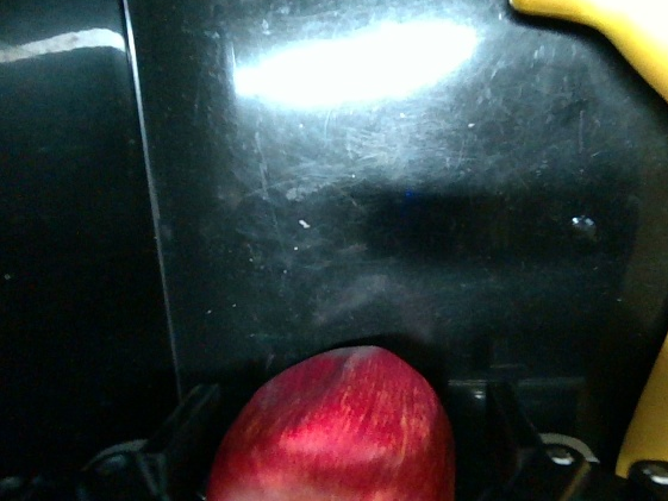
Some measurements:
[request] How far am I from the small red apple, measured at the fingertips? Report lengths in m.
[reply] 0.048 meters
